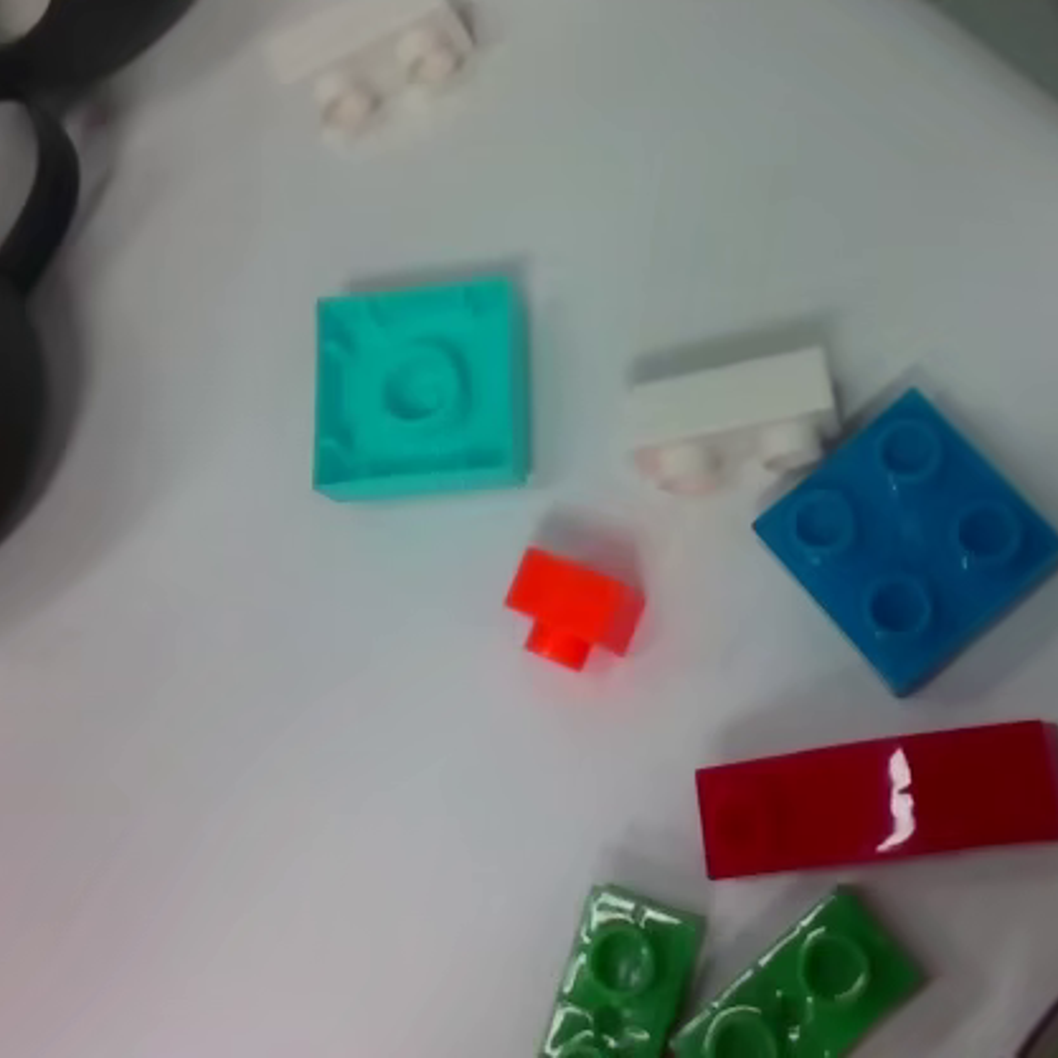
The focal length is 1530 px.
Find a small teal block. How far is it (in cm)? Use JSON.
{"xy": [422, 366], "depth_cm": 24.3}
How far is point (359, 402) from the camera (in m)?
0.24
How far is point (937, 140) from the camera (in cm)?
24.6
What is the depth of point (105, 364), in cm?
26.5
